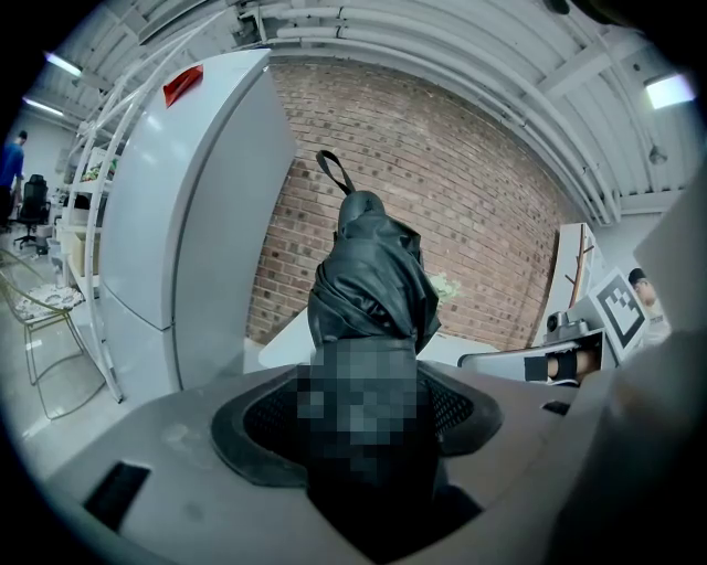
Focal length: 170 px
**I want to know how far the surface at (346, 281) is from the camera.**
Approximately 9.2 cm.

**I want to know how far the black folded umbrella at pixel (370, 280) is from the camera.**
Approximately 8.9 cm.

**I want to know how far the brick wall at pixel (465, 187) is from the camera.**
Approximately 85.1 cm.

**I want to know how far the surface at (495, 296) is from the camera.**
Approximately 95.1 cm.

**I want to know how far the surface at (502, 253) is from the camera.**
Approximately 91.8 cm.

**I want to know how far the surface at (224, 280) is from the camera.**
Approximately 53.9 cm.

